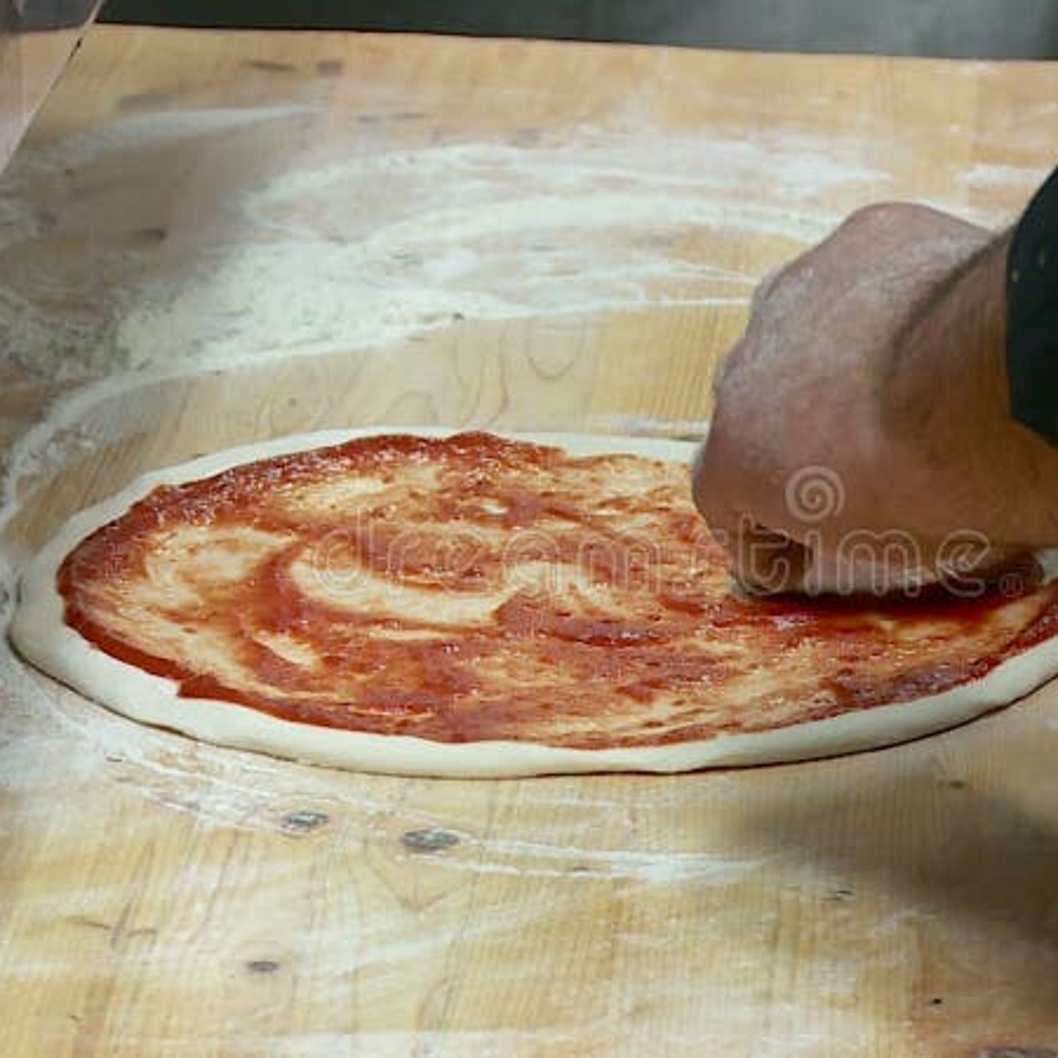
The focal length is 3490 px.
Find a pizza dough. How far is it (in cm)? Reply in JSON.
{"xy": [501, 758], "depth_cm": 104.4}
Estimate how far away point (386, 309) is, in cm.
134.1
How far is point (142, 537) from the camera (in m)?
1.159
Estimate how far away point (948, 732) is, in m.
1.080
